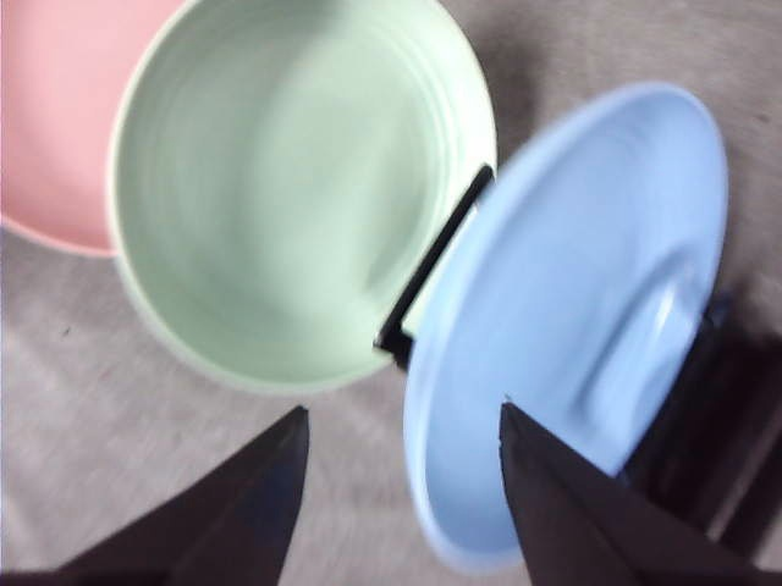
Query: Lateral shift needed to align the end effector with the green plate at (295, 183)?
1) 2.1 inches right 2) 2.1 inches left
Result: 2)
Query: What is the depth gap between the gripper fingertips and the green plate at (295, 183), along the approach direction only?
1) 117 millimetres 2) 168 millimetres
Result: 2)
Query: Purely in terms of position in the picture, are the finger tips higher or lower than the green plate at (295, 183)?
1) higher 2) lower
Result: 2)
